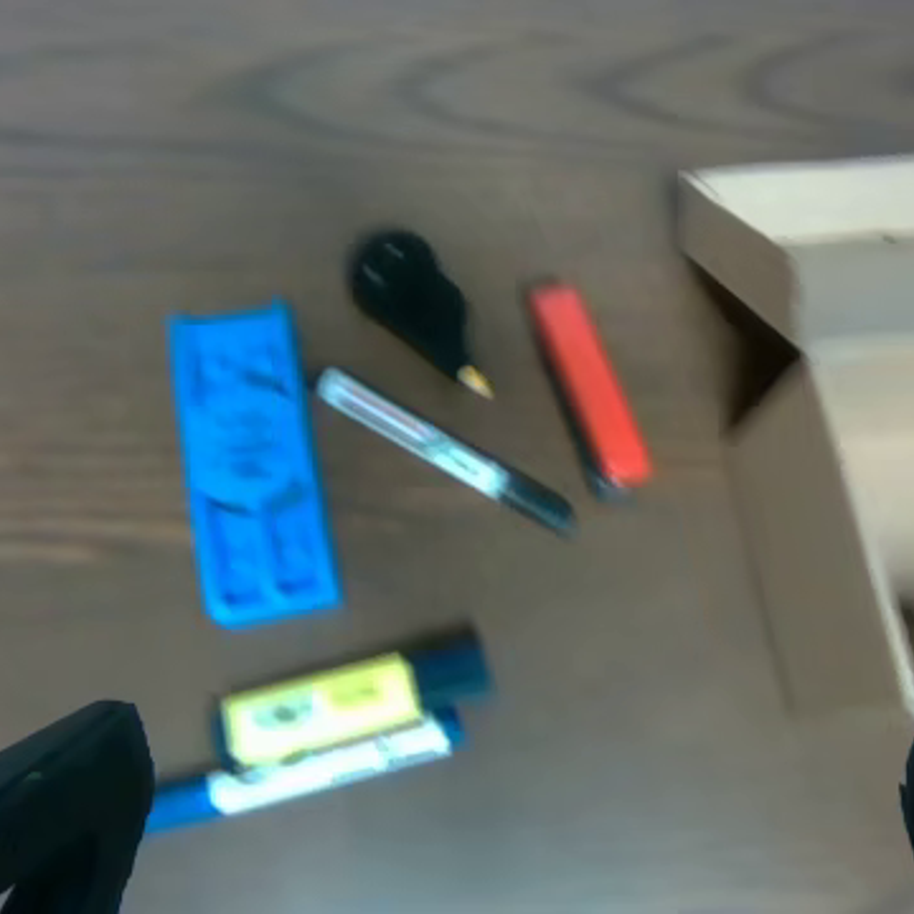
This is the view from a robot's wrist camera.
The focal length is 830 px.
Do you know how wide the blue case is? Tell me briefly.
Looks like 5.2 centimetres.
